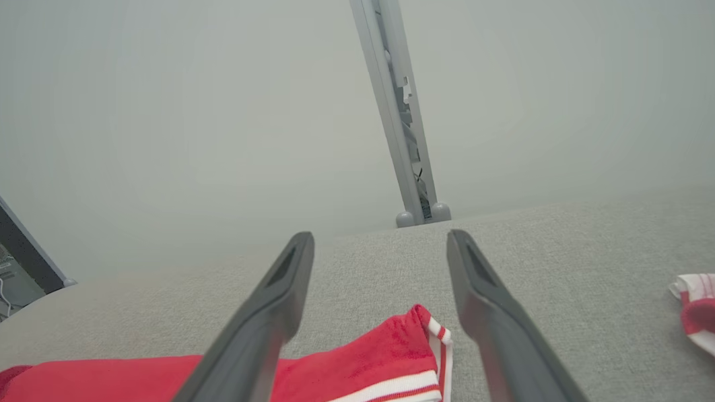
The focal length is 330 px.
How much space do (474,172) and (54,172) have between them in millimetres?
951

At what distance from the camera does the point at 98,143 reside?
2.444 feet

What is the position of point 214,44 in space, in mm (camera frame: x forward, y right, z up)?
(621, -259, 284)

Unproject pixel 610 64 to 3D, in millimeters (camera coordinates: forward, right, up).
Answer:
(516, 411, 224)

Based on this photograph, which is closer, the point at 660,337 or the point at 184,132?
the point at 660,337

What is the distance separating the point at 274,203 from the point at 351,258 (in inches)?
16.54

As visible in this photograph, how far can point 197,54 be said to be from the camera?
633 mm

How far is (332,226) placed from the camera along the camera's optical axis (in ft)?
2.43

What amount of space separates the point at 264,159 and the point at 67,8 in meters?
0.45

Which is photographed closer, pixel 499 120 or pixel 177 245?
pixel 499 120

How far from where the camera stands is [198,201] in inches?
30.24

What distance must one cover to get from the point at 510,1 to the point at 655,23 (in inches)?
8.87

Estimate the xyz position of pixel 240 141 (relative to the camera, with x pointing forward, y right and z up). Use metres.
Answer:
(0.691, -0.237, 0.121)

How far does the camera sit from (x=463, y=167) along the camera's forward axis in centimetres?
64.2

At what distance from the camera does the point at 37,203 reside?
0.84m

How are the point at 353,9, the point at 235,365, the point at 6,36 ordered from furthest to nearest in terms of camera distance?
the point at 6,36 → the point at 353,9 → the point at 235,365

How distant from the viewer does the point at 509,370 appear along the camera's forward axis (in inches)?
2.42

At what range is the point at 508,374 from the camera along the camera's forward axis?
6.1cm

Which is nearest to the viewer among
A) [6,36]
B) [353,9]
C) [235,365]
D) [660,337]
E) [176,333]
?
[235,365]

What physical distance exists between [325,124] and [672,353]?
1.913 feet

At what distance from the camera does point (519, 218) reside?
0.35 m

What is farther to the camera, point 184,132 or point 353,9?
point 184,132

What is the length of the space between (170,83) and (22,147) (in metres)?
0.44
